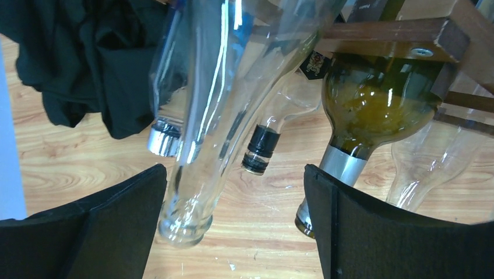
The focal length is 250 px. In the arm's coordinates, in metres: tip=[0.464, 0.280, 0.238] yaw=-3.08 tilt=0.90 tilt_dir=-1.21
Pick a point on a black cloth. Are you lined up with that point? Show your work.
Black cloth: pixel (88, 40)
Spot straight below the gripper: (293, 148)
Gap right in the picture ~ -0.276 m
Gap up in the picture ~ 0.154 m
Picture right, in the arm's axes = (cos(yaw), sin(yaw)) = (cos(-3.08), sin(-3.08)) = (-0.998, -0.062)
Picture up, in the arm's axes = (-sin(yaw), cos(yaw)) = (0.062, -0.998)
Move = gap right * picture right + gap up * picture up = -0.276 * (-0.998, -0.062) + 0.154 * (0.062, -0.998) = (0.285, -0.137) m
New position = tip + move = (0.464, 0.280) + (0.285, -0.137) = (0.749, 0.143) m
Distance to move = sqrt(0.285**2 + (-0.137)**2) = 0.316 m
Lined up (within 0.02 m)? 0.316 >= 0.02, so no
